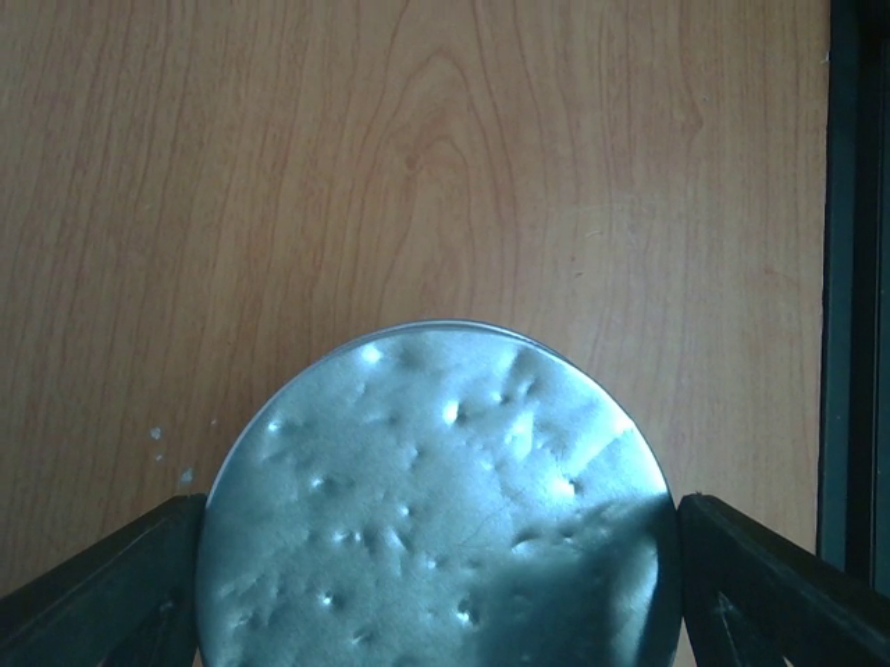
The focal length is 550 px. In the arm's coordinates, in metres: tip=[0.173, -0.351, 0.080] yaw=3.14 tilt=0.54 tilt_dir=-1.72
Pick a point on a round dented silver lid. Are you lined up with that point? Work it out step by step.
Round dented silver lid: pixel (440, 499)
Spot straight below the gripper: (444, 532)
Error right in the picture ≈ -0.001 m
Error up in the picture ≈ 0.007 m
Picture right, in the arm's axes = (cos(yaw), sin(yaw)) = (cos(3.14), sin(3.14)) = (-1.000, 0.002)
Picture up, in the arm's axes = (-sin(yaw), cos(yaw)) = (-0.002, -1.000)
Move = error right × picture right + error up × picture up = -0.001 × (-1.000, 0.002) + 0.007 × (-0.002, -1.000) = (0.001, -0.007) m
New position = tip + move = (0.173, -0.351) + (0.001, -0.007) = (0.174, -0.358) m
Length of the move = √(0.001² + (-0.007)²) = 0.007 m
Lined up (within 0.02 m)? 0.007 < 0.02, so yes
